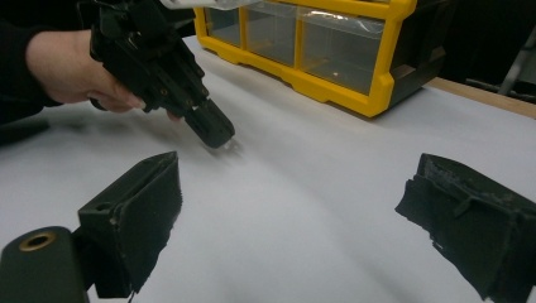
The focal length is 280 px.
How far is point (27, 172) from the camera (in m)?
0.265
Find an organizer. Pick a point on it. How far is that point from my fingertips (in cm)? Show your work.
Where the fingertips would meet: at (289, 167), depth ≈ 11.2 cm
Organizer: at (352, 49), depth ≈ 30.2 cm
Ahead = object depth − fingertip depth = 30.2 − 11.2 = 19.0 cm
Right of the fingertips ≈ 8.4 cm
Down from the fingertips ≈ -11.8 cm
Straight-line distance = √(ahead² + right² + down²) = √(19.0² + 8.4² + (-11.8)²) = 23.9 cm
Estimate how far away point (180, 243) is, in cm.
19.5
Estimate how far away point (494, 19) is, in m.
1.326
